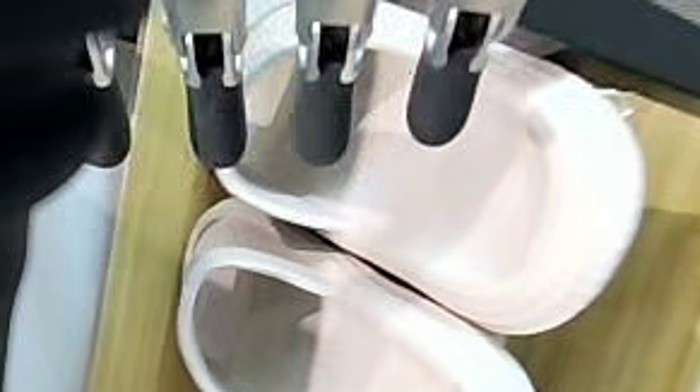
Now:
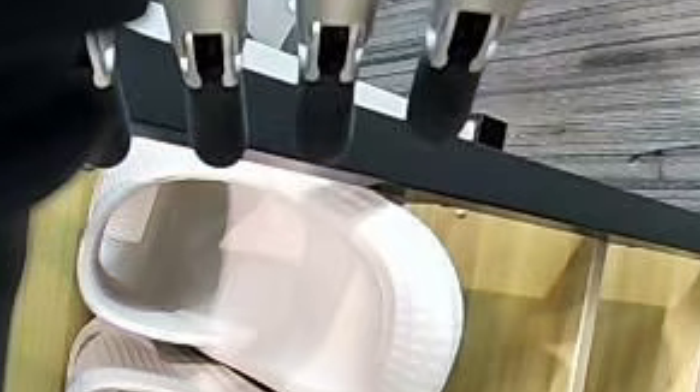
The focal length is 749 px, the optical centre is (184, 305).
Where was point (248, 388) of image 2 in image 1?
[377, 278]
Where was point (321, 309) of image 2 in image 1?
[472, 193]
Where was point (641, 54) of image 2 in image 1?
out of view
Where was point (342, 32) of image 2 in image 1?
on the gripper
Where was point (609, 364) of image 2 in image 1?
out of view
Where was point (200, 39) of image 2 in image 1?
on the gripper
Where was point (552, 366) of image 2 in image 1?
out of view
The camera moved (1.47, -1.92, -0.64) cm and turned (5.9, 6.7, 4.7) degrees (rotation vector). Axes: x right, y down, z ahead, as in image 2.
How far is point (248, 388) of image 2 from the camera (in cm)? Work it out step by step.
Same point in image 1: (377, 278)
Lens distortion: small
Corrected for the turn = (377, 278) rotated by (-5.9, -6.7, -4.7) degrees = (286, 343)
Shift in y = 343 - 388 = -45 px
Pixels from centre = 343 - 305 = 38 px
Depth = (focal length × move down - pixels from centre × move ahead) / shift = (749 × (-1.92) - 38 × (-0.64)) / (-45) = (-1438.08 - (-24.32)) / (-45) = -1413.76 / (-45) = 31.4 cm
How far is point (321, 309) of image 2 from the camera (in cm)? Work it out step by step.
Same point in image 1: (472, 193)
Lens distortion: small
Corrected for the turn = (472, 193) rotated by (-5.9, -6.7, -4.7) degrees = (366, 255)
Shift in y = 255 - 309 = -54 px
Pixels from centre = 255 - 305 = -50 px
Depth = (focal length × move down - pixels from centre × move ahead) / shift = (749 × (-1.92) - (-50) × (-0.64)) / (-54) = (-1438.08 - 32) / (-54) = -1470.08 / (-54) = 27.2 cm
